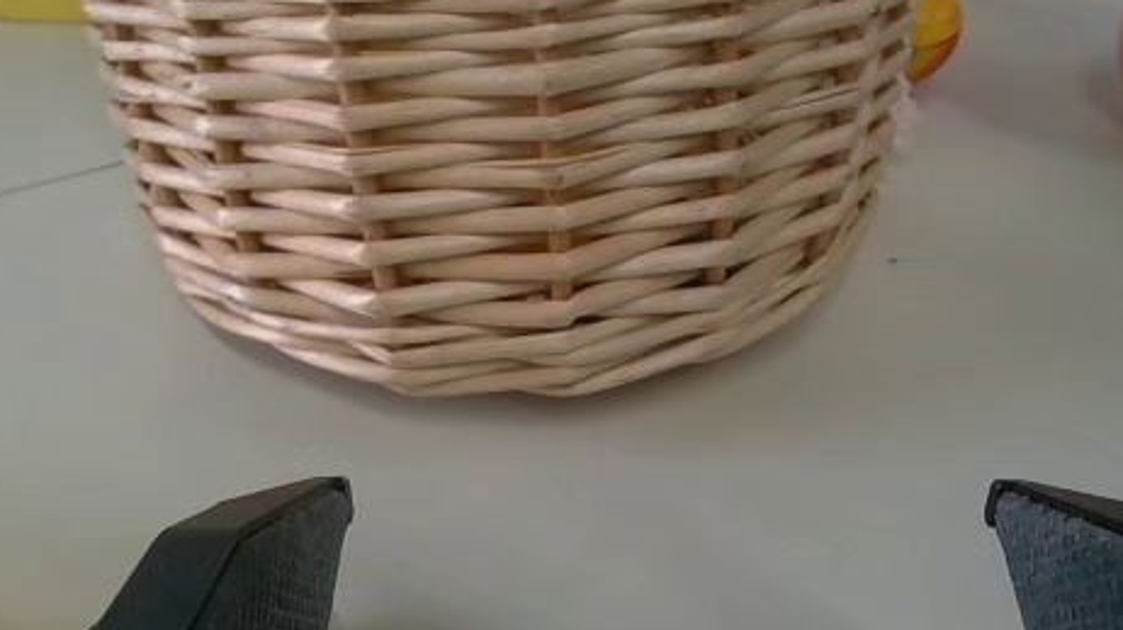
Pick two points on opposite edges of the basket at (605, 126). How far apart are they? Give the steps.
True size ≈ 16.5 cm
Edge pixels: (122, 126), (895, 126)
Size in the image = 895 - 122 = 773 px
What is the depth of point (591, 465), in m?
0.20
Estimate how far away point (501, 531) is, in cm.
18.6
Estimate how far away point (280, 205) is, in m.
0.18
